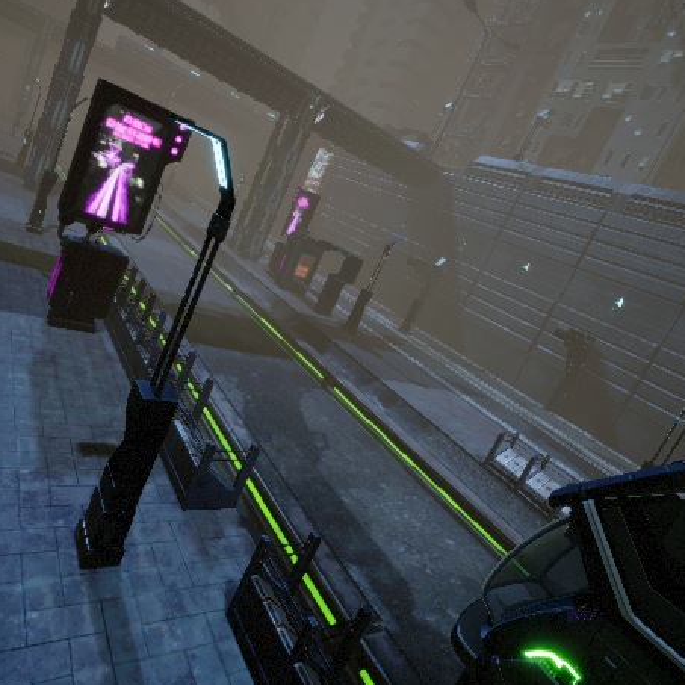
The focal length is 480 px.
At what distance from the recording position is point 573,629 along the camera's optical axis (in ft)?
16.5

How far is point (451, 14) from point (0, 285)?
248 feet

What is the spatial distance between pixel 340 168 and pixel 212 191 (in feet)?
103

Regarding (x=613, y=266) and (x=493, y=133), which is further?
(x=493, y=133)

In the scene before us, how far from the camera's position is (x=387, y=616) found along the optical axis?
9.77 m

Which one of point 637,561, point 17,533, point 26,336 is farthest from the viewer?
point 26,336

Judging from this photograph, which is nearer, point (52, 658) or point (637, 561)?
point (637, 561)

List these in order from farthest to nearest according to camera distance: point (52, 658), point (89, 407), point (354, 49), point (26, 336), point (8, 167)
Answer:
point (354, 49) → point (8, 167) → point (26, 336) → point (89, 407) → point (52, 658)

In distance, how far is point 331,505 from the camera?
1231 centimetres

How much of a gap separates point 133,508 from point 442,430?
1310 cm

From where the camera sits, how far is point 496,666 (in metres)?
5.38

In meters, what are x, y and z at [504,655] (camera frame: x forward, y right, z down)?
(5.49, 1.67, 3.25)

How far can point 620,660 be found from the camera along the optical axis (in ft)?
15.4

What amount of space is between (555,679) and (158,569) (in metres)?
4.92

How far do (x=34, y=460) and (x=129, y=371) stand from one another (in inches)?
152

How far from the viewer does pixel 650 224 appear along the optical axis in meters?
27.4

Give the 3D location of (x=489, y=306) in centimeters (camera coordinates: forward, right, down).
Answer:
(3396, 998, -266)

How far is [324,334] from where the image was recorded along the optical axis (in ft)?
77.0

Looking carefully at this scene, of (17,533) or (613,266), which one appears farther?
(613,266)

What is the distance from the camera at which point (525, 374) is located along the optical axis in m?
31.6

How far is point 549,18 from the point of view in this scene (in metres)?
49.5

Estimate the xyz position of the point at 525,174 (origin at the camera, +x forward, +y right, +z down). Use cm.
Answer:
(3406, 1274, -1191)

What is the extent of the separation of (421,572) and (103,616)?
753 cm
